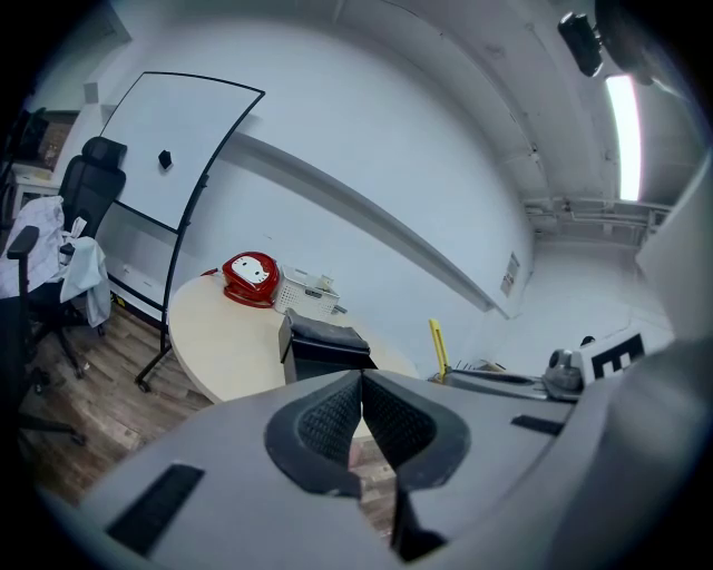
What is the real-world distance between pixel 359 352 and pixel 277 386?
9.29 inches

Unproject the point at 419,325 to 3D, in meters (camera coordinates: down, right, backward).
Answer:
(0.399, 0.597, -1.558)

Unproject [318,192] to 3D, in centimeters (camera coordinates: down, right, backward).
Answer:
(-61.7, -26.6, -101.6)

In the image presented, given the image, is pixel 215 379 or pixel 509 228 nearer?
pixel 215 379

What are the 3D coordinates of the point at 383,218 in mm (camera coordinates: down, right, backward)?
(-485, 187, -1174)

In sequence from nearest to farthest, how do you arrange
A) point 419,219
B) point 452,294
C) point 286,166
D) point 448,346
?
1. point 286,166
2. point 419,219
3. point 452,294
4. point 448,346

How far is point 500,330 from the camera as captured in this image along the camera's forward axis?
2.31m

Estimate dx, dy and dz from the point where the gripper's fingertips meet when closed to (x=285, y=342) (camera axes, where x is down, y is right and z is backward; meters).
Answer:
(0.084, -0.180, -0.260)

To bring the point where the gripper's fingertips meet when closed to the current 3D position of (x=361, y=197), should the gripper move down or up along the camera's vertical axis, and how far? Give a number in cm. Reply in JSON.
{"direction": "up", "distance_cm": 61.9}

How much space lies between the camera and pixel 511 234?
1.69 m

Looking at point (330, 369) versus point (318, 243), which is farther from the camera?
point (318, 243)

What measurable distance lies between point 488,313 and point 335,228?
234.7 centimetres

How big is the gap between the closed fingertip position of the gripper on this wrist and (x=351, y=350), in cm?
35.7

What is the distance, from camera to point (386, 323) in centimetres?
141.3

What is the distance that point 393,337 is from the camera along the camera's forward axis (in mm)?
1480

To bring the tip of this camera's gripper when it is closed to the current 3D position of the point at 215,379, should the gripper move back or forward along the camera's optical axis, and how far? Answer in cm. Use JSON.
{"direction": "forward", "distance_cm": 10.4}

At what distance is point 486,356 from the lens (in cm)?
233.3

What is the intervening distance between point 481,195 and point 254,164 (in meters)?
1.98

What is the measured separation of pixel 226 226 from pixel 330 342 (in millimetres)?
1013

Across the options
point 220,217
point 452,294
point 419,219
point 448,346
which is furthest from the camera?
point 448,346

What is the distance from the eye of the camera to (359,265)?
1.22 meters

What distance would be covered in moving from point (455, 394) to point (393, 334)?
1490 mm

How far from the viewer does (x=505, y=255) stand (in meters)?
1.70

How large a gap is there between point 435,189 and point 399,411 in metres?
1.47

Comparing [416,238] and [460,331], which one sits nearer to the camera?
[416,238]

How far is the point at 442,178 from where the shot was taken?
1.15 meters

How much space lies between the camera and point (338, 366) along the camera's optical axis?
1.411 ft
